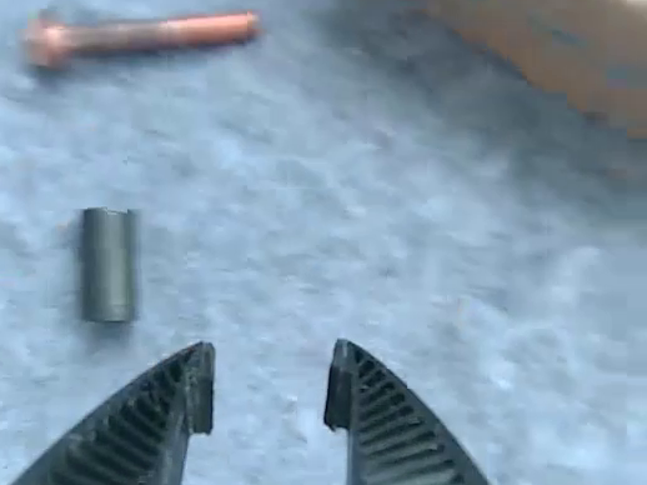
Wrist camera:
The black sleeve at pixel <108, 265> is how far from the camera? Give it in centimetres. 16.8 centimetres
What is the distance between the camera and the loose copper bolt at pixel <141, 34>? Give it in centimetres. 18.0 centimetres
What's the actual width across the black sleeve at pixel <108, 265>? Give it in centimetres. 1.7 centimetres
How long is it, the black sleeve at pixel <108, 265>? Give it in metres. 0.034 metres
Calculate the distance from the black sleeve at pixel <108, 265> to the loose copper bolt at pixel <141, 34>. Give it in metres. 0.075 metres
